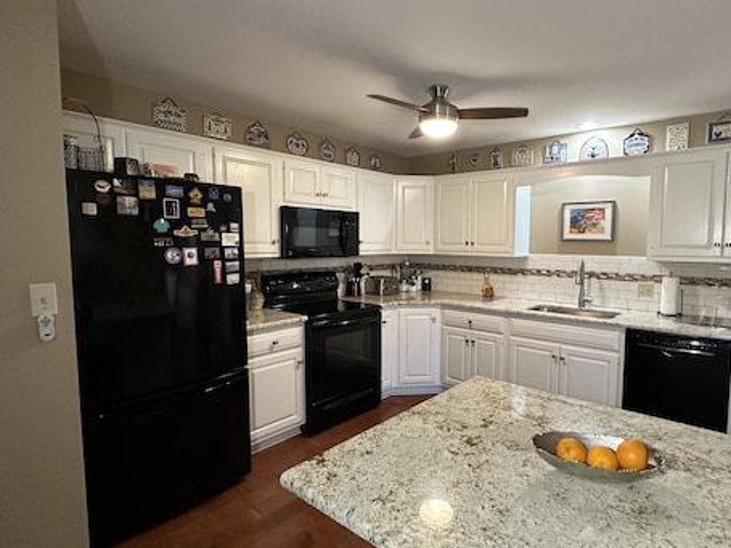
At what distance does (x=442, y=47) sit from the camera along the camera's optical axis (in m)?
2.06

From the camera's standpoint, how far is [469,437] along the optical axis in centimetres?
123

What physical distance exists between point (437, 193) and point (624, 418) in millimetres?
3149

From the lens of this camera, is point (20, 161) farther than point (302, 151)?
No

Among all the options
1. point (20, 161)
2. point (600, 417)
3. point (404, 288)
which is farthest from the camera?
point (404, 288)

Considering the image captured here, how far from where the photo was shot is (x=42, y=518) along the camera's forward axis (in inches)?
67.2

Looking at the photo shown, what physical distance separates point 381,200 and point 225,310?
2.05 m

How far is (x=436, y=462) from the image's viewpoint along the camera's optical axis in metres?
1.11

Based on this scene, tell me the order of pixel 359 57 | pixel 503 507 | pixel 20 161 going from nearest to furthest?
pixel 503 507 < pixel 20 161 < pixel 359 57

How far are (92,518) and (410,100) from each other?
2.87 metres

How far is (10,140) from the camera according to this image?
5.19ft

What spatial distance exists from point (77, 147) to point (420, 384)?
3.02 m

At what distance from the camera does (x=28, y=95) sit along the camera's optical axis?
1602 mm

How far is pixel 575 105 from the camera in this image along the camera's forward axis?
2.75 metres

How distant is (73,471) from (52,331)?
1.79 ft

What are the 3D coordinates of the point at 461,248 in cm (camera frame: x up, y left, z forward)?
(25, -98, 401)

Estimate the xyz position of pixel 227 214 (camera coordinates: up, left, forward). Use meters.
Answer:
(0.33, 0.74, 2.47)

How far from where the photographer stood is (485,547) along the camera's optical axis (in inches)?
31.2

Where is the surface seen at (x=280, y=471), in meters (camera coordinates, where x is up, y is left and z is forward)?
(-1.27, 0.51, 2.78)

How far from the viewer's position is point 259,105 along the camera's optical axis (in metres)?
3.19

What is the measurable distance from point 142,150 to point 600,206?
12.8ft

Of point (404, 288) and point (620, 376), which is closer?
point (620, 376)
